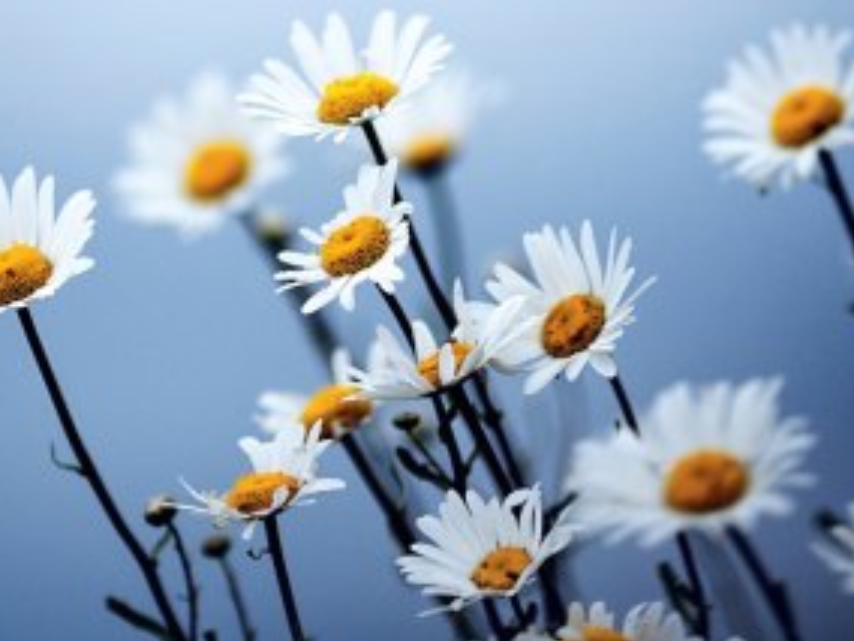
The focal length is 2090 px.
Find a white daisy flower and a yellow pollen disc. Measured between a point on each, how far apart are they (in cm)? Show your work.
White daisy flower: at (693, 464), depth ≈ 37.9 cm
Yellow pollen disc: at (10, 275), depth ≈ 40.9 cm
Offset across the image ≈ 13.2 cm
Depth offset = 40.9 - 37.9 = 3.0 cm
Total distance = √(offset across the image² + depth offset²) = √(13.2² + 3.0²) = 13.5 cm
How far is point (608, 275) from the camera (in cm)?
40.0
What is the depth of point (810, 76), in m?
0.454
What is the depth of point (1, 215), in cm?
42.7
